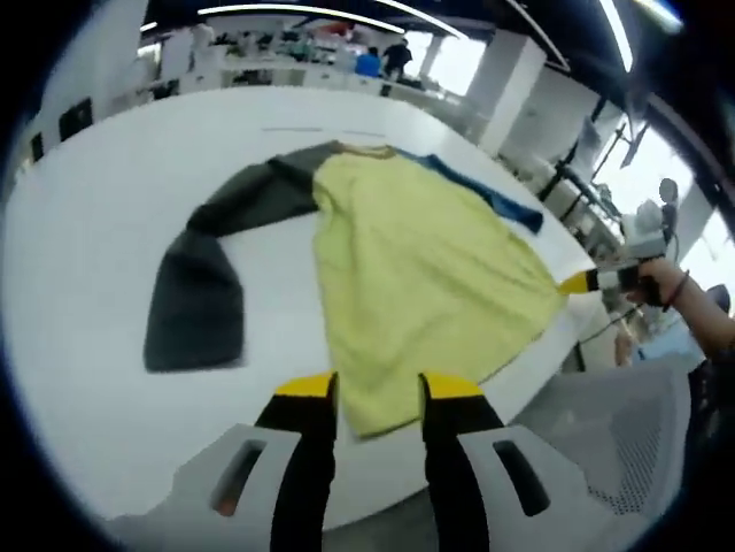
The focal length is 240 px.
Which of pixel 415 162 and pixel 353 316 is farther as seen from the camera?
pixel 415 162

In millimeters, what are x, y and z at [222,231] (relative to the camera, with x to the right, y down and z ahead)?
(-156, -41, 210)

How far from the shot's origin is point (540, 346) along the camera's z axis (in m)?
0.23

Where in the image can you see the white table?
(80, 207)

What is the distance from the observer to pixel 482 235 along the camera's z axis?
33.5 centimetres

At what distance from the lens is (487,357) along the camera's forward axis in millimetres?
205

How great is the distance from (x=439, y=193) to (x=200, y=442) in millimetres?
423

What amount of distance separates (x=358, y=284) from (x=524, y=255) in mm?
287

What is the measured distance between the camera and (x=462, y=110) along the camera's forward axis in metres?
2.27

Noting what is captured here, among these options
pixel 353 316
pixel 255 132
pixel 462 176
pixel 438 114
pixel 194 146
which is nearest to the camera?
pixel 353 316

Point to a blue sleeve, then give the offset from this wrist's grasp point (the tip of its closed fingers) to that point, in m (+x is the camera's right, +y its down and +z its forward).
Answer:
[488,198], offset (0.213, -0.190, 0.287)

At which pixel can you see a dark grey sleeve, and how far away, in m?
(195, 293), 0.159 m

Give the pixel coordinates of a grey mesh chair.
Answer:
[626,443]

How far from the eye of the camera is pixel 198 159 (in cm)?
27.8

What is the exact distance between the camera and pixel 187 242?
0.588 ft

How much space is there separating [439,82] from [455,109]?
2.99 metres

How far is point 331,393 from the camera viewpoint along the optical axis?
8.9cm

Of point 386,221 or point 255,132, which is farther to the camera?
point 255,132

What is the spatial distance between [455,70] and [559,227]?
17.563 ft

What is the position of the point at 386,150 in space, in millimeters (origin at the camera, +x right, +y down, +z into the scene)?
(19, -236, 431)

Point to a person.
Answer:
[396, 55]

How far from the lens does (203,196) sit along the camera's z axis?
232 mm
